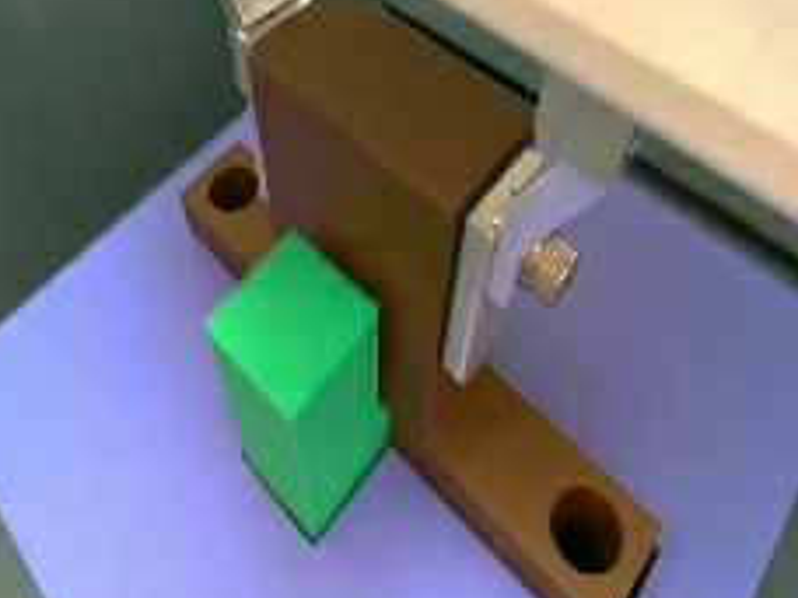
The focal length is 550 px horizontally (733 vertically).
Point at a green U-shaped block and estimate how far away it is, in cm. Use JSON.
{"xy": [295, 344], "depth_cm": 12.8}
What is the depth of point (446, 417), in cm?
16.3
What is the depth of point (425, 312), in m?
0.124
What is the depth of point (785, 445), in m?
0.168
